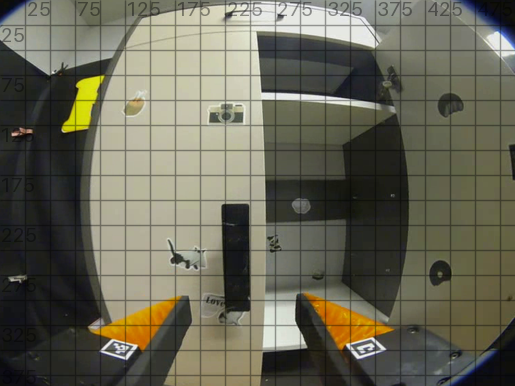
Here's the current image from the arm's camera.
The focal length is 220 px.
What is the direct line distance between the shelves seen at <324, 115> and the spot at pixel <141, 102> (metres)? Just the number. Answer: 0.318
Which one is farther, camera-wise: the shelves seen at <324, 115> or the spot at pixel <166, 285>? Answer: shelves seen at <324, 115>
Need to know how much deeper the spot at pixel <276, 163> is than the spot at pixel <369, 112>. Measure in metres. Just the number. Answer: 0.241
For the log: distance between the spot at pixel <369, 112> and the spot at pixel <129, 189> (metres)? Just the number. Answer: 0.417
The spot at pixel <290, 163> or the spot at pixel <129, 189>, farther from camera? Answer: spot at pixel <290, 163>
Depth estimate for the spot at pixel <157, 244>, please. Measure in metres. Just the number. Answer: 0.257
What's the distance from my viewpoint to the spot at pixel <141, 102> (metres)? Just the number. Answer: 0.267
